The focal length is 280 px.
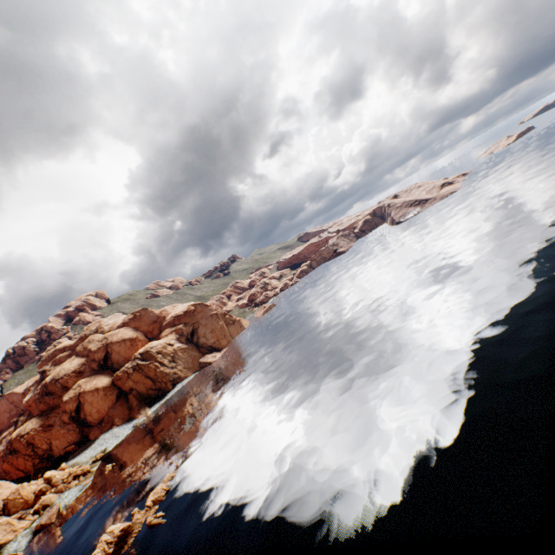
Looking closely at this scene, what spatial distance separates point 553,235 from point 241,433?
57308mm

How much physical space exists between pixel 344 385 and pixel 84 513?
50.4 metres

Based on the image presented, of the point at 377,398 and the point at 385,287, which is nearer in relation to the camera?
the point at 377,398

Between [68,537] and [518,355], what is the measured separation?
6779cm

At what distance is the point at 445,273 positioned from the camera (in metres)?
52.7

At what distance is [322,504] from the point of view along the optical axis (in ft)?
80.9

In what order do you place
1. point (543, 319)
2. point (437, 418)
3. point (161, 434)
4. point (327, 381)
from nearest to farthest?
point (437, 418) < point (543, 319) < point (327, 381) < point (161, 434)

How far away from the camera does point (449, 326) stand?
37312mm

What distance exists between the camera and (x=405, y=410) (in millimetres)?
28812

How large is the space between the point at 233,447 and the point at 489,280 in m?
45.5

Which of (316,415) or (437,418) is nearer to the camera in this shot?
(437,418)

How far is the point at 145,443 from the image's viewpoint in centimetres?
6088

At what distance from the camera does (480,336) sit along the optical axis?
3225cm

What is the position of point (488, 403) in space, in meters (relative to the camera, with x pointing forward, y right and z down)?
(24.33, 18.51, 11.06)

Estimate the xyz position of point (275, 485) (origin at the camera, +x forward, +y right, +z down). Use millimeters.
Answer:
(29625, -231, 22172)

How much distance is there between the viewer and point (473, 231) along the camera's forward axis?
64.5 m

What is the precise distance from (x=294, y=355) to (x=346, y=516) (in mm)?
36019

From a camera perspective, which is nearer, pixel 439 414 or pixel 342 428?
pixel 439 414

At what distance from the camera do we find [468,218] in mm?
75562

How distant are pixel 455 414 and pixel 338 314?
40.4 meters

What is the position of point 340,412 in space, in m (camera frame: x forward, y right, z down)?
(34.25, 7.76, 16.64)

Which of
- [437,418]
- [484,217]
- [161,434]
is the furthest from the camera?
[484,217]

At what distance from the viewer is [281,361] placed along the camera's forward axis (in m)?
59.4
